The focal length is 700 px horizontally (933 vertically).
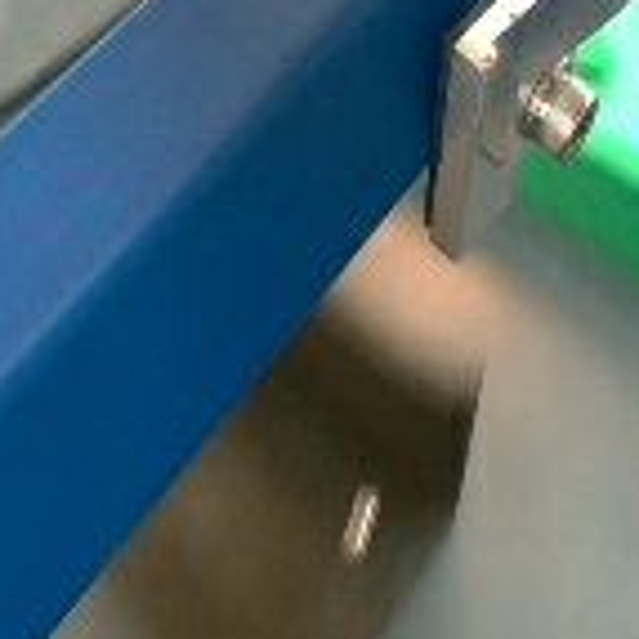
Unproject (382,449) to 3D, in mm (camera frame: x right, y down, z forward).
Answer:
(24, 37, 272)

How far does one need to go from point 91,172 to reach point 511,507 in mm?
219

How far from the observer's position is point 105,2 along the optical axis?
400 mm

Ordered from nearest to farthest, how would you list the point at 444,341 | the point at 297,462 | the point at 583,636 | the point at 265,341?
the point at 265,341, the point at 583,636, the point at 297,462, the point at 444,341

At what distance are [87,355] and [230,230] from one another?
0.023 m

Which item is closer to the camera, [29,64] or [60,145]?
[60,145]

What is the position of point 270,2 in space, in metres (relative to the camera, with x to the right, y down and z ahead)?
(-0.007, -0.035, 0.099)

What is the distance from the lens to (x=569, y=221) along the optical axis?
1.035 feet

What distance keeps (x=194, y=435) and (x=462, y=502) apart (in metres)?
0.184

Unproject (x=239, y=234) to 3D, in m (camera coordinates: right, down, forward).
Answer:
(-0.011, -0.009, 0.099)

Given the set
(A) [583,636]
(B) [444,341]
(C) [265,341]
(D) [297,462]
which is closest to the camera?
(C) [265,341]

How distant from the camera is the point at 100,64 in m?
0.098

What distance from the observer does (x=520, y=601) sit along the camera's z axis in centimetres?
25.6

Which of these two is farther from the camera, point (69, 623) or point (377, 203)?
point (69, 623)

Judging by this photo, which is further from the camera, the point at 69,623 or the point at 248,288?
the point at 69,623

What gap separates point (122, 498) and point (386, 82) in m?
0.062

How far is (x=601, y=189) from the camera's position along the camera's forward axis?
0.294 metres

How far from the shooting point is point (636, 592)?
25.5cm

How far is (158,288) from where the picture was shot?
9.2cm

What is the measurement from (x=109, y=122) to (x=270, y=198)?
2.4 centimetres

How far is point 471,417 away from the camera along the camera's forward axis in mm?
224

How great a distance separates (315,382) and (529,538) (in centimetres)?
9.4

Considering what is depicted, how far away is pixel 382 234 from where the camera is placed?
33.3 centimetres
